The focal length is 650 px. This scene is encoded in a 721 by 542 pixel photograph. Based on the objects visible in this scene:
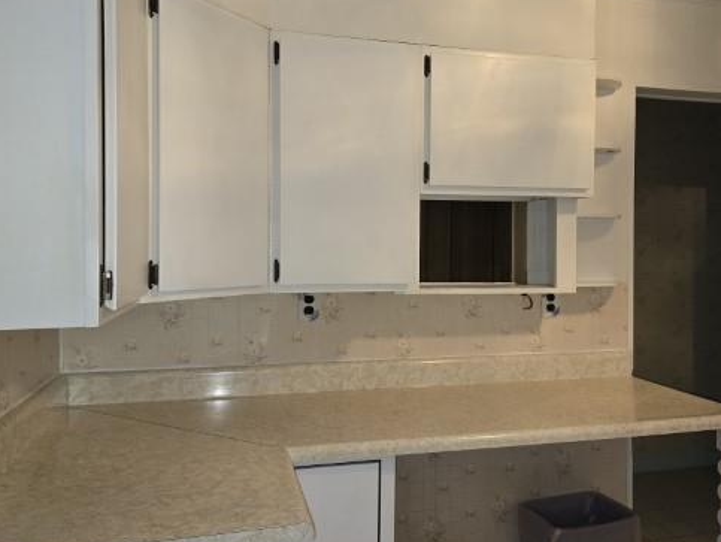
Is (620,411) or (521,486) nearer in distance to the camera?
(620,411)

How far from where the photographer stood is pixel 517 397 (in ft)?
7.32

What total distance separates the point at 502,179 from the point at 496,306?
1.91 ft

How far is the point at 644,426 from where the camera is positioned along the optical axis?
1.92 metres

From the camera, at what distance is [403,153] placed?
6.73 feet

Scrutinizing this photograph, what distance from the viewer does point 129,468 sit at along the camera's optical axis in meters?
1.56

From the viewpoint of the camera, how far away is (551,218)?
7.38 ft

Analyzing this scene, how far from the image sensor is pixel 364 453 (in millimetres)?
1729

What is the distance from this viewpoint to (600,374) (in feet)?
8.33

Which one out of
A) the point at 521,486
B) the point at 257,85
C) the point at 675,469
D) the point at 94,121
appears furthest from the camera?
the point at 675,469

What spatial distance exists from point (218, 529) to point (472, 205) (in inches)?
55.2

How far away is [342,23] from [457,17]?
39 cm

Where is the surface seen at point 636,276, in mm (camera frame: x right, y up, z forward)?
(1743, -38, 3978)

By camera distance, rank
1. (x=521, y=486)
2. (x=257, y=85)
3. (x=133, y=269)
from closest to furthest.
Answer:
(x=133, y=269), (x=257, y=85), (x=521, y=486)

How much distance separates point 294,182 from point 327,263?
0.27 metres

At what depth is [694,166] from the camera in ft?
13.4

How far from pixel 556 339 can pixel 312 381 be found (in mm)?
977

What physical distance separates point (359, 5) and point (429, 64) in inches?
11.4

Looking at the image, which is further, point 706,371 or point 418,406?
point 706,371

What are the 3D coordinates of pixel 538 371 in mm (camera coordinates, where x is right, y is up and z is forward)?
(693, -389, 2491)

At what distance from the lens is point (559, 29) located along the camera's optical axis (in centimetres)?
217

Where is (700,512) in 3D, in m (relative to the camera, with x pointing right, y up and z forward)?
(1.84, -1.31, 3.44)

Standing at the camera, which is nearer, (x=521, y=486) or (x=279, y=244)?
(x=279, y=244)
